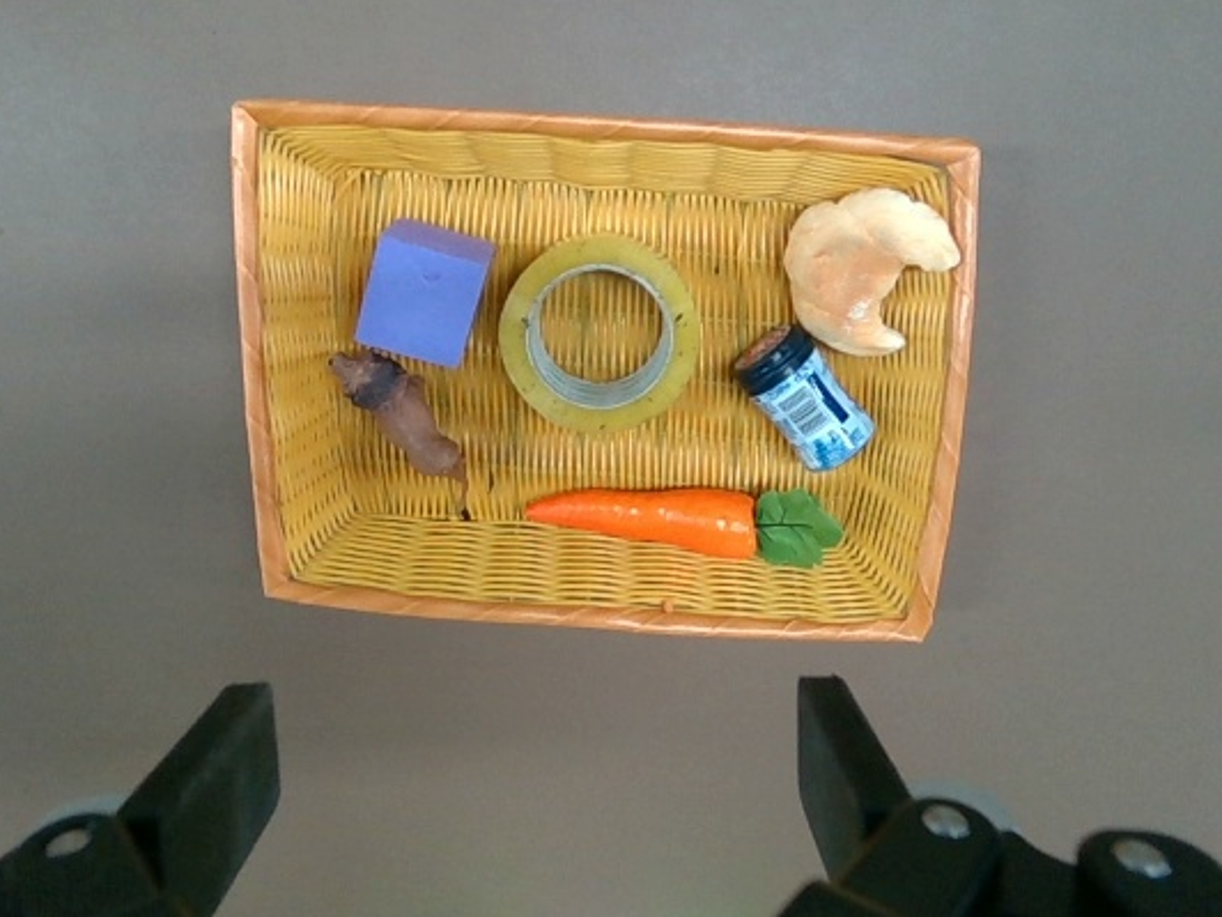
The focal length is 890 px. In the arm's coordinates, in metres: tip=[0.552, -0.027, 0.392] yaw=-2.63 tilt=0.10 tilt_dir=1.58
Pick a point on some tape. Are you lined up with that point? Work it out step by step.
Tape: pixel (584, 405)
Going straight down, the gripper lands at: (605, 336)
Gap right in the picture ≈ -0.011 m
Gap up in the picture ≈ -0.032 m
Picture right, in the arm's axes = (cos(yaw), sin(yaw)) = (cos(-2.63), sin(-2.63)) = (-0.872, -0.490)
Picture up, in the arm's axes = (-sin(yaw), cos(yaw)) = (0.490, -0.872)
Move = gap right × picture right + gap up × picture up = -0.011 × (-0.872, -0.490) + (-0.032) × (0.490, -0.872) = (-0.006, 0.033) m
New position = tip + move = (0.552, -0.027) + (-0.006, 0.033) = (0.546, 0.006) m
Distance to move = √((-0.006)² + 0.033²) = 0.034 m
Lined up (within 0.02 m)? 0.034 ≥ 0.02, so no
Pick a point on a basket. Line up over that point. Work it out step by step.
Basket: pixel (359, 532)
Going straight down, the gripper lands at: (605, 336)
Gap right in the picture ≈ -0.154 m
Gap up in the picture ≈ -0.120 m
Picture right, in the arm's axes = (cos(yaw), sin(yaw)) = (cos(-2.63), sin(-2.63)) = (-0.872, -0.490)
Picture up, in the arm's axes = (-sin(yaw), cos(yaw)) = (0.490, -0.872)
Move = gap right × picture right + gap up × picture up = -0.154 × (-0.872, -0.490) + (-0.120) × (0.490, -0.872) = (0.075, 0.180) m
New position = tip + move = (0.552, -0.027) + (0.075, 0.180) = (0.627, 0.153) m
Distance to move = √(0.075² + 0.180²) = 0.195 m
Lined up to begin with (within 0.02 m)? 0.195 ≥ 0.02, so no
